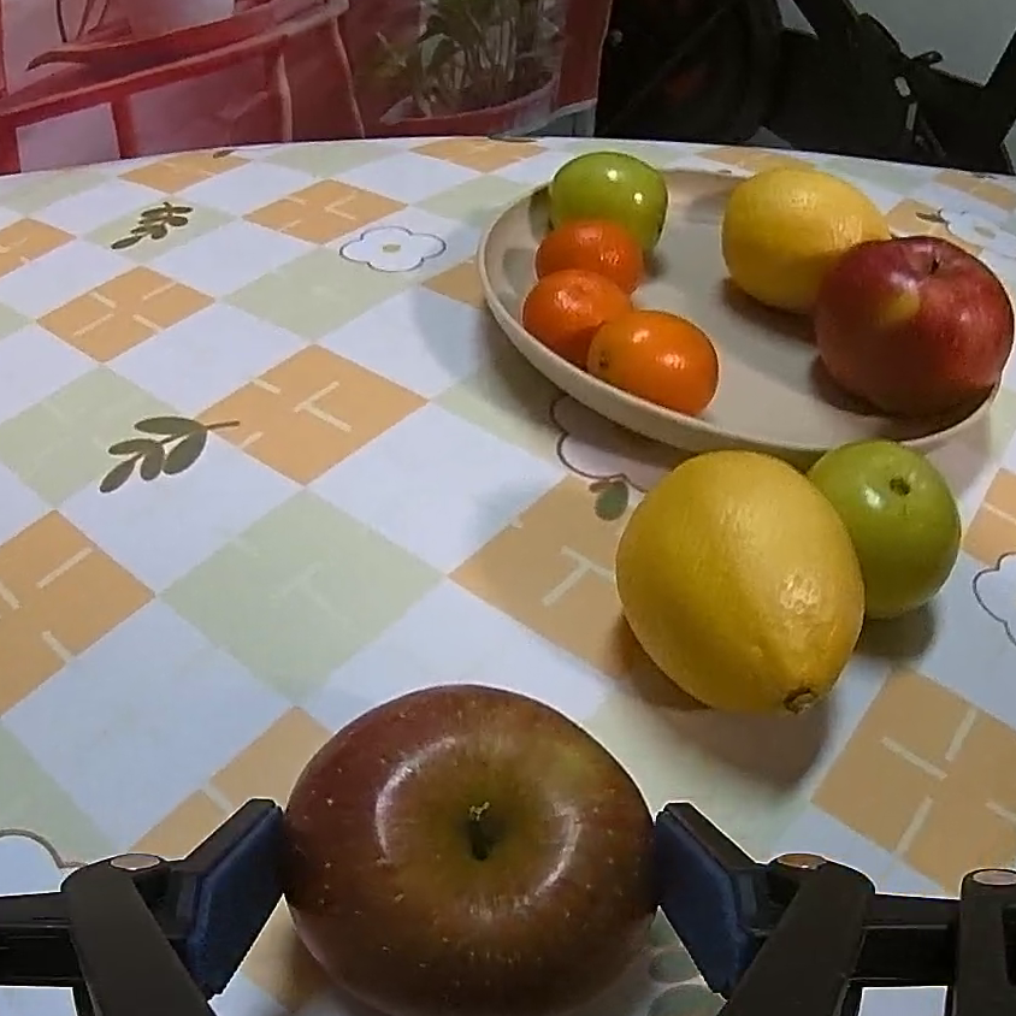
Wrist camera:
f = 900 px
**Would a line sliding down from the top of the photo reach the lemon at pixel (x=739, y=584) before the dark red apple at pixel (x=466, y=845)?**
Yes

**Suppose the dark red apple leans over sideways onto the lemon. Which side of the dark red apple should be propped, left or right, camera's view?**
Right

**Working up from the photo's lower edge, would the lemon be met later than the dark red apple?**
Yes

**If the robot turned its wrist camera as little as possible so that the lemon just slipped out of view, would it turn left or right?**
Left

